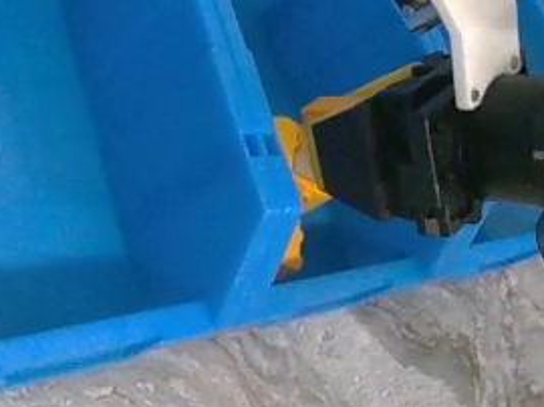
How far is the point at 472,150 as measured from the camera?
1.132 feet

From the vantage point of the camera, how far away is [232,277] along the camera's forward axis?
0.346 m

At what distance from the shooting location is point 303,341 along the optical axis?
1.524 feet

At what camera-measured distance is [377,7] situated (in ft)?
1.555

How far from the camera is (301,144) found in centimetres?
45.7

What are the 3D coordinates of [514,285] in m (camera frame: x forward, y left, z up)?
(0.608, -0.179, -0.060)

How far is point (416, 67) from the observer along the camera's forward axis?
15.01 inches

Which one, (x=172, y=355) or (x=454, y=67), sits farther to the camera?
(x=172, y=355)

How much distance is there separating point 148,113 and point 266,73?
158 millimetres

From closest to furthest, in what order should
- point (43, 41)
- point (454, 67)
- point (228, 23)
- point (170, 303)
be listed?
point (454, 67), point (228, 23), point (170, 303), point (43, 41)

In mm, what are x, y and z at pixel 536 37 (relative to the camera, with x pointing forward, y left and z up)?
(568, -186, 118)

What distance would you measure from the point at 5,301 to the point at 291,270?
0.153 meters

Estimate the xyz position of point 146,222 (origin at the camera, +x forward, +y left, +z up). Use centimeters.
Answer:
(39.5, 6.3, -0.9)

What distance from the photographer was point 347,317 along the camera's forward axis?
0.493 m

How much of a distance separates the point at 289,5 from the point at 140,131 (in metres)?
0.181

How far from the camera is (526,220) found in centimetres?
56.2

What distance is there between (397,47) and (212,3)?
0.475 ft

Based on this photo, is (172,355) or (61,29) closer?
(172,355)

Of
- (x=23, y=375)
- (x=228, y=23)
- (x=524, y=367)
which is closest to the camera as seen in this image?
(x=23, y=375)

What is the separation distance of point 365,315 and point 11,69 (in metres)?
0.259

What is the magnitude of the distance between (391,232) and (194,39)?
185 millimetres

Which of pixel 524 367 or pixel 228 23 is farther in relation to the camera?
pixel 524 367

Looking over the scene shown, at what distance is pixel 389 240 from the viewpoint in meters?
0.478
